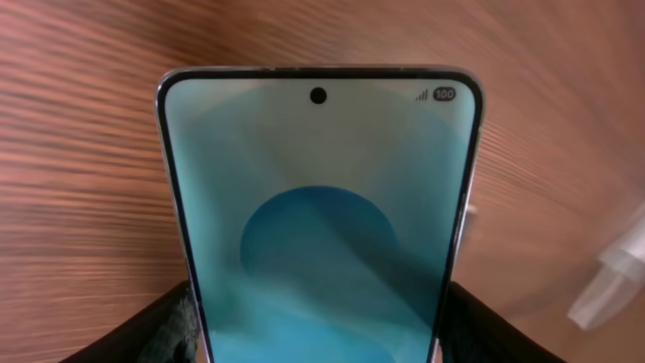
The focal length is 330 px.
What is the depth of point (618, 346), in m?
0.676
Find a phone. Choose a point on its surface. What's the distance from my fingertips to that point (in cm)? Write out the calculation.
Where the fingertips would meet: pixel (319, 298), depth ≈ 9.5 cm
Phone: pixel (318, 155), depth ≈ 7.2 cm
Ahead = object depth - fingertip depth = 7.2 - 9.5 = -2.3 cm
Right of the fingertips ≈ 0.0 cm
Down from the fingertips ≈ -4.0 cm
Straight-line distance = √(ahead² + right² + down²) = √((-2.3)² + 0.0² + (-4.0)²) = 4.6 cm
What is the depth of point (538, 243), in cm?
27.6
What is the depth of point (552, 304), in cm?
40.6
